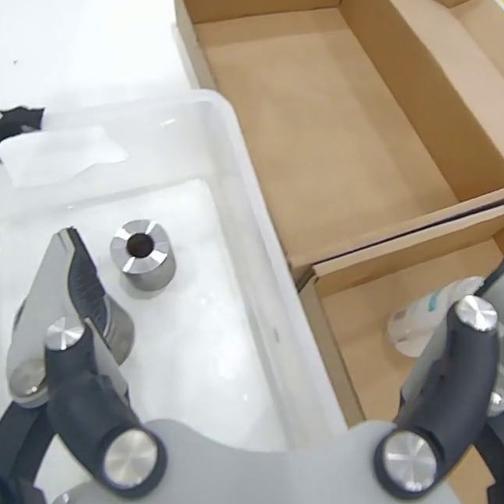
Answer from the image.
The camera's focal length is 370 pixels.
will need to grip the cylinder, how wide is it 3.6 cm
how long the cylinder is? 5.5 cm
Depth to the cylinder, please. 24.2 cm
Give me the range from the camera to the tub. 21.7 cm
